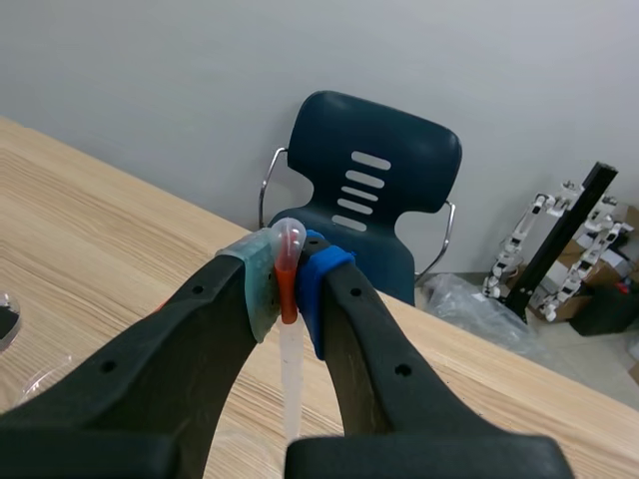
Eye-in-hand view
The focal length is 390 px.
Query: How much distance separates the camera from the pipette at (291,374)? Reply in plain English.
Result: The depth is 0.4 feet.
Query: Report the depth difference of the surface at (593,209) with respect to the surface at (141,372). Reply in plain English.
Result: The surface at (593,209) is farther by 4.4 feet.
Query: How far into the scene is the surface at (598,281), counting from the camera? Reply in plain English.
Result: The camera is 5.5 feet from the surface at (598,281).
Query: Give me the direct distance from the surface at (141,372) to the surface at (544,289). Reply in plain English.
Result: I get 6.3 feet.
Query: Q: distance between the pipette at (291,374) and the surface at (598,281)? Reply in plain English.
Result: Just about 6.5 feet.
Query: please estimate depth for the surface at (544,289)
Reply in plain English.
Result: The camera is 5.5 feet from the surface at (544,289).
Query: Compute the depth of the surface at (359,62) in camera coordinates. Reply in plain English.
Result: The depth is 3.4 feet.
